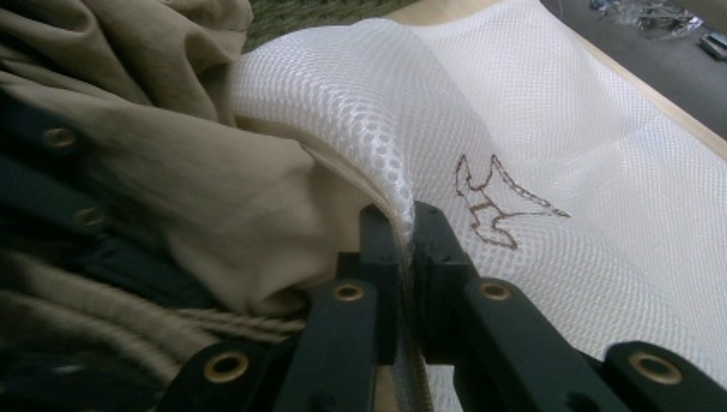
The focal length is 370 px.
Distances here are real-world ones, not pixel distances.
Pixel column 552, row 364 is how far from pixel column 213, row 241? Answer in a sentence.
I'd say 8.3 cm.

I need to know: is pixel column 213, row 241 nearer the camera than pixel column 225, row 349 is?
No

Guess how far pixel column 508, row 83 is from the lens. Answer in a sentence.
The camera is 33.7 cm from pixel column 508, row 83.

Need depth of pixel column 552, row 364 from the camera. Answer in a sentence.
Pixel column 552, row 364 sits about 5.4 cm away.

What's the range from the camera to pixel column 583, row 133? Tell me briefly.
33.1 cm.

